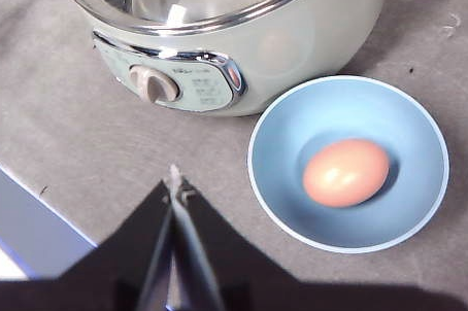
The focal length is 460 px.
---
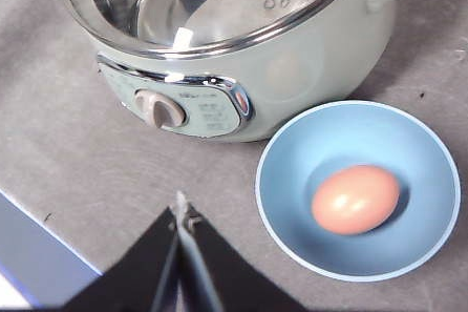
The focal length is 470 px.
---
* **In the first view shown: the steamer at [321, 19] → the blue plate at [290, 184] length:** 123 mm.
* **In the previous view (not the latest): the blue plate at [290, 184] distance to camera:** 343 mm.
